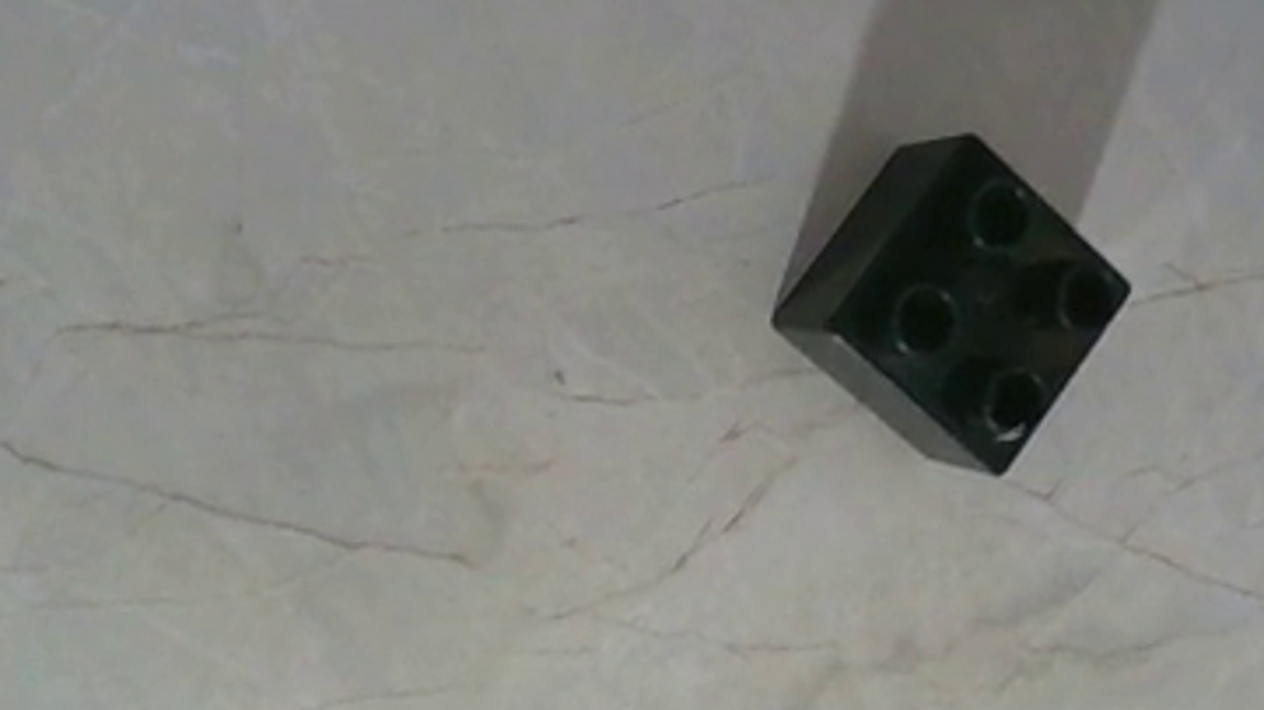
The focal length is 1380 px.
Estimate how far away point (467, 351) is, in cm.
17.2
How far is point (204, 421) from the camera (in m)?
0.16
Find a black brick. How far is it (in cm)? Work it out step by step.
Location: (957, 299)
Opposite edges: (847, 213), (1068, 379)
Size in the image = sqrt((1068 - 847)**2 + (379 - 213)**2) = 276 px
Real size ~ 3.6 cm
Distance = focal length * real size / size in the image = 1380 * 3.6 / 276 = 18.0 cm
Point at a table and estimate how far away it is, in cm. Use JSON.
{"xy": [92, 239], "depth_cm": 15.9}
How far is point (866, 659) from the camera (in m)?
0.19
